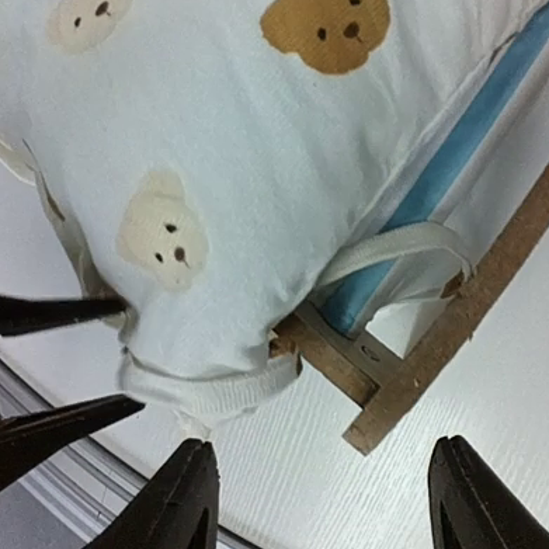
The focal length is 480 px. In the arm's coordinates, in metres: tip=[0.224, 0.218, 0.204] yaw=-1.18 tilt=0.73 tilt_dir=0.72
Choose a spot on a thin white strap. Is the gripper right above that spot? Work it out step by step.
Thin white strap: pixel (416, 237)
Going straight down, the gripper lands at: (376, 411)
Error right in the image ≈ 0.011 m
Error up in the image ≈ 0.065 m
Image right, in the arm's axes = (cos(yaw), sin(yaw)) = (cos(-1.18), sin(-1.18)) = (0.381, -0.925)
Image up, in the arm's axes = (-sin(yaw), cos(yaw)) = (0.925, 0.381)
Move = error right × image right + error up × image up = 0.011 × (0.381, -0.925) + 0.065 × (0.925, 0.381) = (0.064, 0.015) m
New position = tip + move = (0.224, 0.218) + (0.064, 0.015) = (0.288, 0.233) m
Length of the move = √(0.064² + 0.015²) = 0.066 m
Lined up (within 0.02 m)? 0.066 ≥ 0.02, so no
